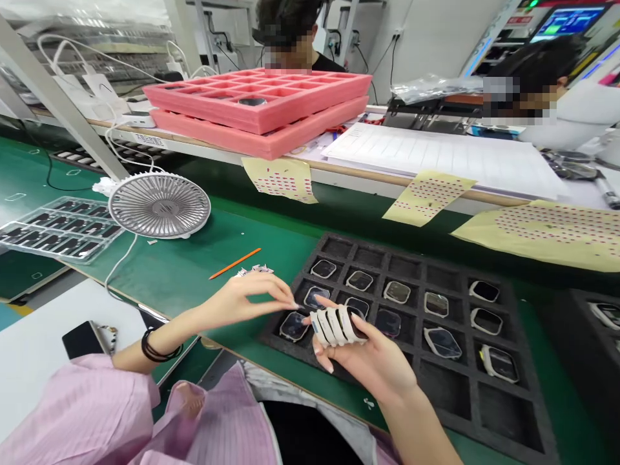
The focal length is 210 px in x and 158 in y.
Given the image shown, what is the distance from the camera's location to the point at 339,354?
0.26 meters

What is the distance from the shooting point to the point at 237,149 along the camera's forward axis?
13.15 inches

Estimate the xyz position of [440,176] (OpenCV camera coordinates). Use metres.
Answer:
(0.163, -0.095, 0.292)

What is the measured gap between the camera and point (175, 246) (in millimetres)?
451

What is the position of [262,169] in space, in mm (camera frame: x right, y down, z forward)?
(-92, -159, 381)

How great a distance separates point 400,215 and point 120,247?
2.019 feet

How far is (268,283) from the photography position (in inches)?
9.66

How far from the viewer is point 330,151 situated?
34.5 cm

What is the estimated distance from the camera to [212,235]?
48.9 cm

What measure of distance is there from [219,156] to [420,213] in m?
0.38

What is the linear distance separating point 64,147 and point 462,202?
1.38m

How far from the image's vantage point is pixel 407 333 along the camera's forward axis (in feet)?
1.14

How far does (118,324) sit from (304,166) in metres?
0.72

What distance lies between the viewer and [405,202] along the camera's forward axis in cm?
34.8

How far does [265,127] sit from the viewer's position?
304mm

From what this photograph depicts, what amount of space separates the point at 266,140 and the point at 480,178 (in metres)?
0.30

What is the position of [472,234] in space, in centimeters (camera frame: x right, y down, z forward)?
(25.1, 0.5, 36.5)
